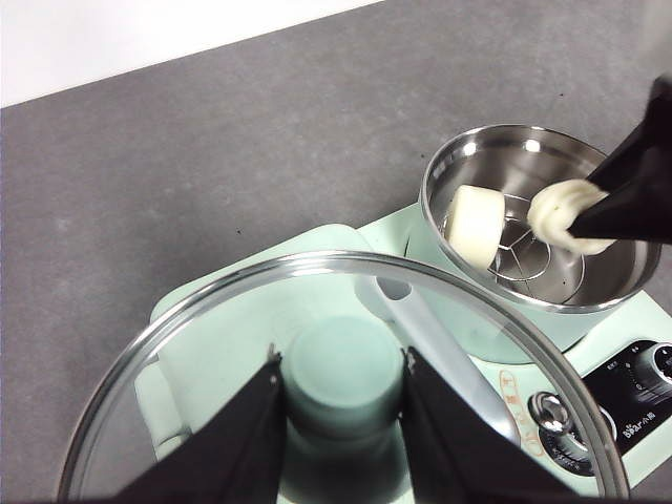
Measured from the camera, point <86, 227> is 0.456 m away.
Measured from the camera, point <455, 70> is 0.633 m away.
Measured from the camera, point <276, 337> is 0.304 m away.
Measured from the camera, point <81, 433> is 0.139 m away.
Measured from the camera, point <586, 99> is 0.615 m away.
Measured from the camera, point <152, 477> is 0.071 m away.
Point <317, 440> sits 0.100 m from the camera.
